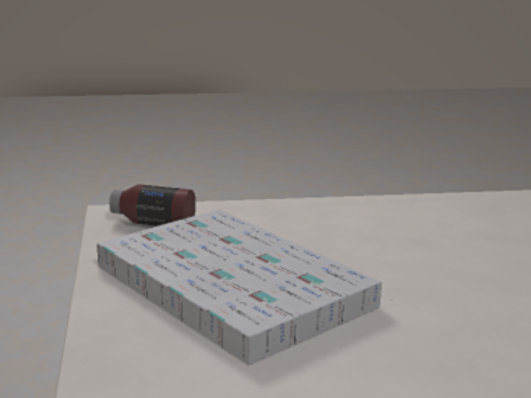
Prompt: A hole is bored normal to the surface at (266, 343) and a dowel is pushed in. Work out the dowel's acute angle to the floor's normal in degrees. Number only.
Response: 90

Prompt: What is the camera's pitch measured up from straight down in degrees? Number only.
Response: 70

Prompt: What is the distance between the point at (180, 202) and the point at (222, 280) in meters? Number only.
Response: 0.20

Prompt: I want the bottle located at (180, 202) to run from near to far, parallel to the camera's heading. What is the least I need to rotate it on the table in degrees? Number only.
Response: 77

